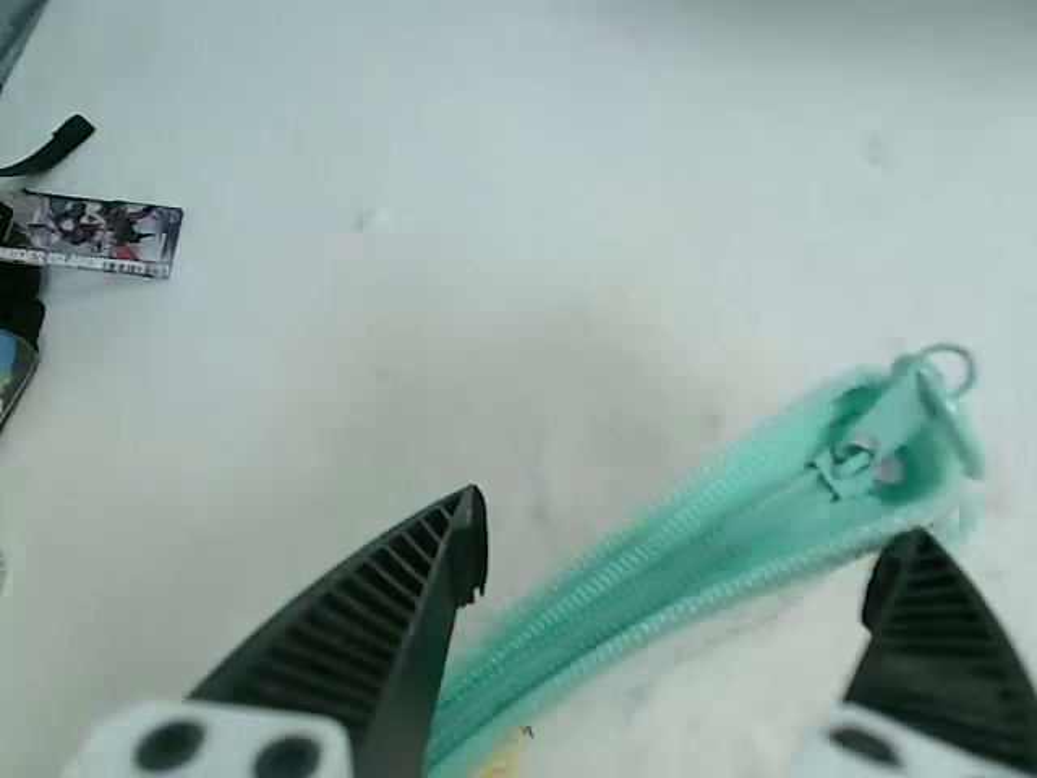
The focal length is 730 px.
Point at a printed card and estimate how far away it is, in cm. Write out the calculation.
Position in the image: (89, 235)
Edges: (12, 225), (176, 243)
Size in the image = sqrt((176 - 12)**2 + (243 - 225)**2) = 165 px
True size ~ 10.2 cm
Depth = focal length * true size / size in the image = 730 * 10.2 / 165 = 45.1 cm
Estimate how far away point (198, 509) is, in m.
0.395
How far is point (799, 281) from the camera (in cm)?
34.6
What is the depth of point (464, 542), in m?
0.122
